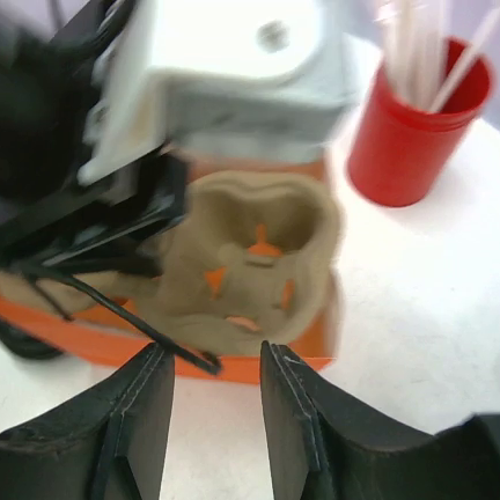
Tell me the sideways offset of the cup seen at (402, 147) relative to the end effector. (in inches)

right by 7.2

Project the fingertip-to-cup seen at (402, 147) vector onto the approach axis: how long is it? (in inches) Digits only.

12.0

